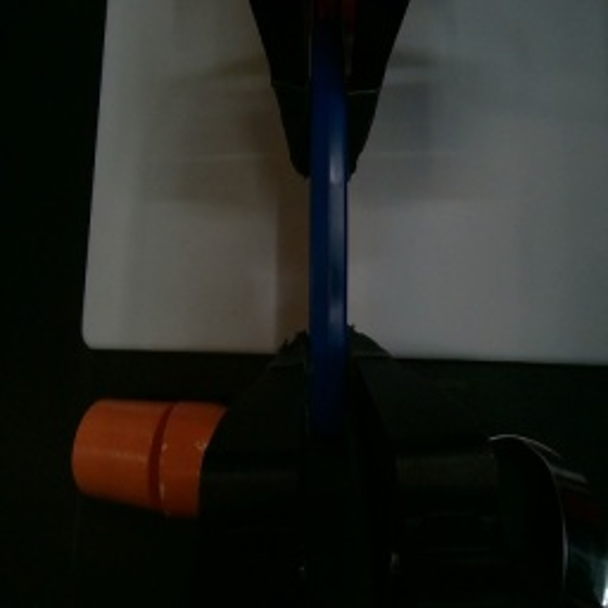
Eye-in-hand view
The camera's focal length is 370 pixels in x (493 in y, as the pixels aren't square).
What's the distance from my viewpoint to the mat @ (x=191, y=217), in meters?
I'd say 0.21 meters.

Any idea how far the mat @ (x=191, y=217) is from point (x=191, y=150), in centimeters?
About 3 centimeters.

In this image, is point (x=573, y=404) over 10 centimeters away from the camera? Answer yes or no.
yes

